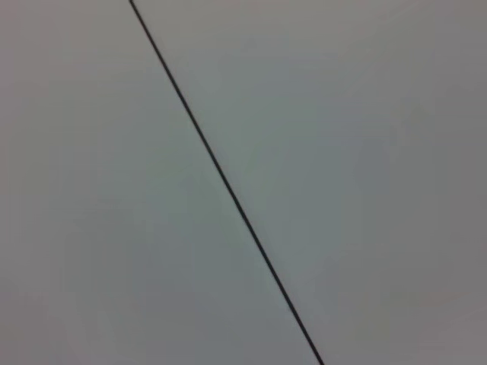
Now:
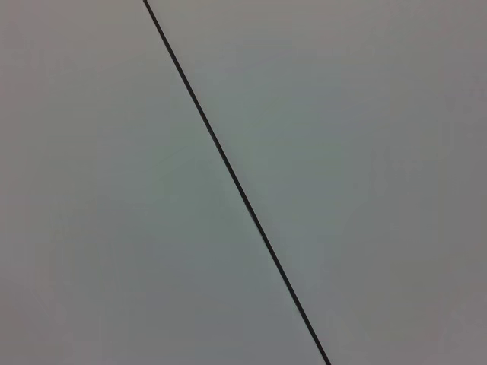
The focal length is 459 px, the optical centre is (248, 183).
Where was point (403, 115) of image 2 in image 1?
[385, 126]
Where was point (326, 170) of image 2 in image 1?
[315, 179]
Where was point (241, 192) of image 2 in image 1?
[235, 200]
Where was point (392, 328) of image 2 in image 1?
[379, 327]
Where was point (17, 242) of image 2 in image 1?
[23, 253]
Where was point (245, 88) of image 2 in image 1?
[237, 103]
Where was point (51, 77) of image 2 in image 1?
[54, 95]
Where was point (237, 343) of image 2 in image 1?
[233, 344]
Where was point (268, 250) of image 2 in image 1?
[262, 255]
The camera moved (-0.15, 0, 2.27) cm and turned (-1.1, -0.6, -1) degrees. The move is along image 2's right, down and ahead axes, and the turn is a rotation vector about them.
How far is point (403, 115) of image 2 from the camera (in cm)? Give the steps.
In image 1: (385, 126)
Lens distortion: small
With the camera's turn undone = (385, 126) rotated by (1.1, 0.6, 1) degrees = (392, 119)
Disparity in x = 392 − 403 = -11 px
Pixels from centre = 392 − 248 = 144 px
Depth = (focal length × move right − pixels from centre × move ahead) / disparity = (459 × (-0.15) − 144 × 2.27) / (-11) = (-68.85 − 326.88) / (-11) = -395.73 / (-11) = 36.0 cm
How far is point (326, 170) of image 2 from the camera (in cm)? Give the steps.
In image 1: (315, 179)
Lens distortion: small
With the camera's turn undone = (315, 179) rotated by (1.1, 0.6, 1) degrees = (320, 171)
Disparity in x = 320 − 326 = -6 px, too small to triangulate
Depth by eye ≈ 35.5 cm
